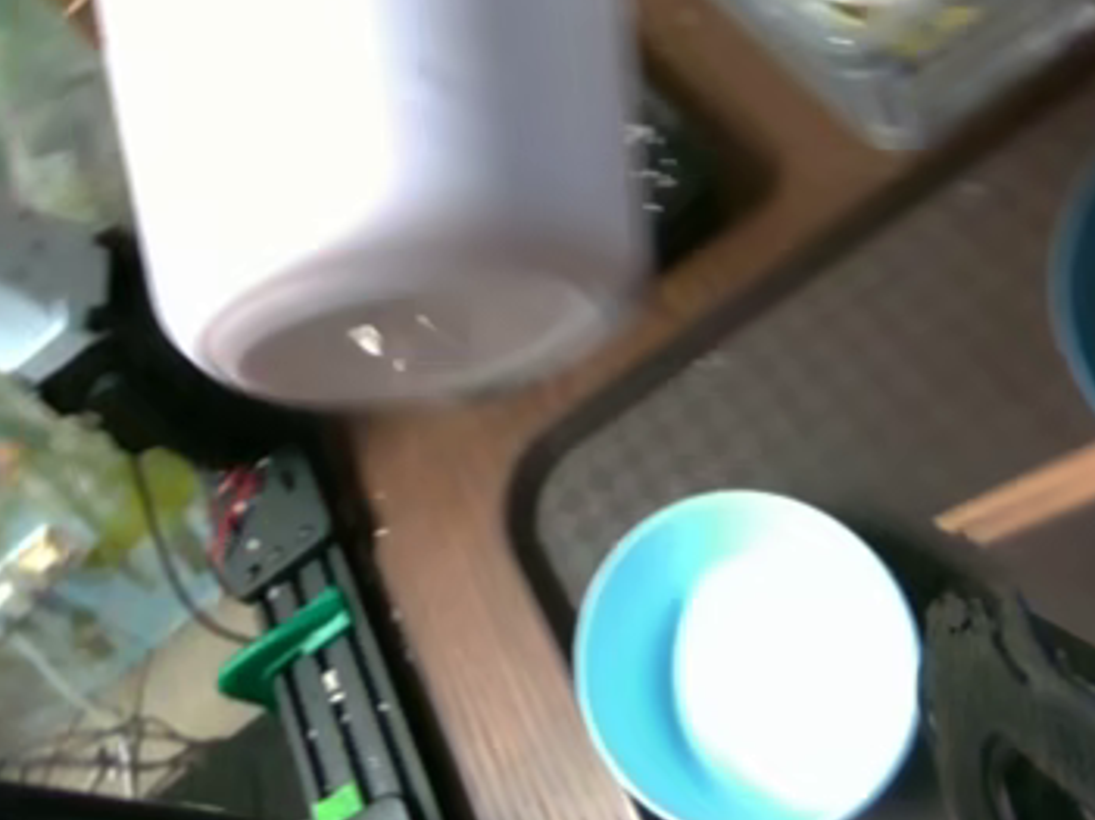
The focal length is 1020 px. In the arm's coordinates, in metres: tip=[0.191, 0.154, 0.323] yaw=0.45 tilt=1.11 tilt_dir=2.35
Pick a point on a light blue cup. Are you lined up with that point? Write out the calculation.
Light blue cup: at (747, 656)
Going straight down, the gripper lands: below the image
Error right in the image ~ -0.057 m
Error up in the image ~ 0.083 m
Image right, in the arm's axes = (cos(yaw), sin(yaw)) = (cos(0.45), sin(0.45)) = (0.900, 0.435)
Image up, in the arm's axes = (-sin(yaw), cos(yaw)) = (-0.435, 0.900)
Move = error right * image right + error up * image up = -0.057 * (0.900, 0.435) + 0.083 * (-0.435, 0.900) = (-0.087, 0.050) m
Goal = tip + move = (0.191, 0.154) + (-0.087, 0.050) = (0.104, 0.204) m
Length of the move = sqrt((-0.087)**2 + 0.050**2) = 0.100 m
Lined up (within 0.02 m)? 0.100 >= 0.02, so no
